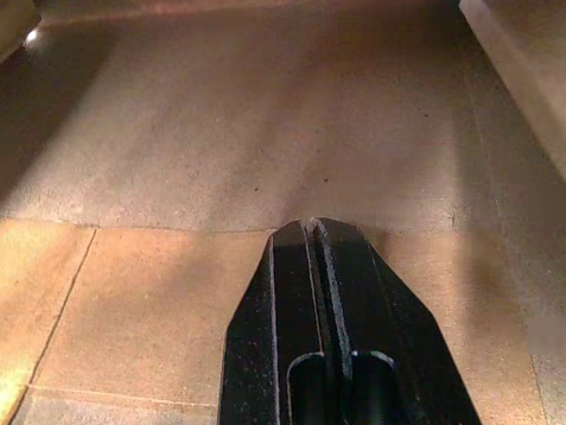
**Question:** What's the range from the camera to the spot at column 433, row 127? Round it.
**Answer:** 12 cm

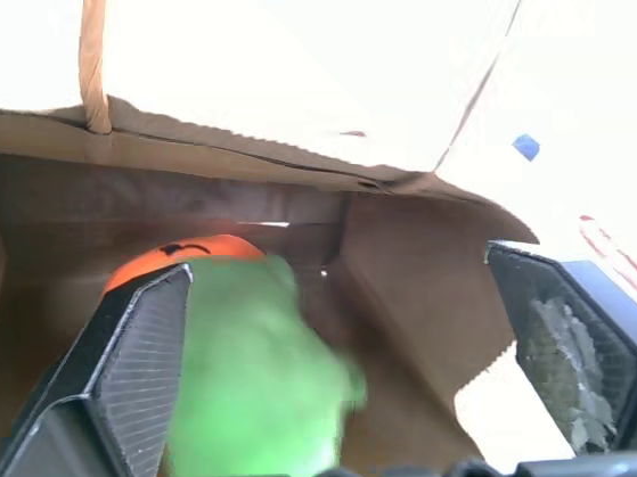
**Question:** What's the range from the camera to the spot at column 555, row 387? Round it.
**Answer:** 8 cm

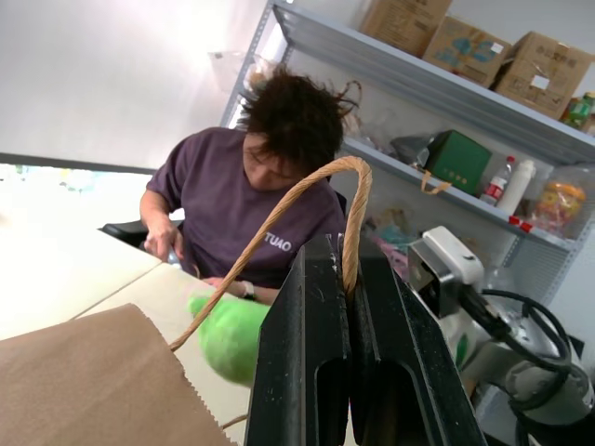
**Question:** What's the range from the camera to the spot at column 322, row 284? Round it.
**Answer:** 7 cm

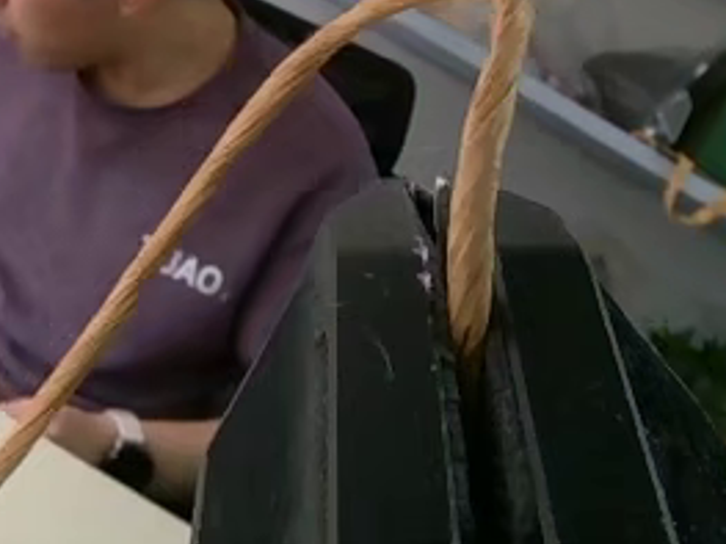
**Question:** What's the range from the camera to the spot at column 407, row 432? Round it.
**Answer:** 6 cm

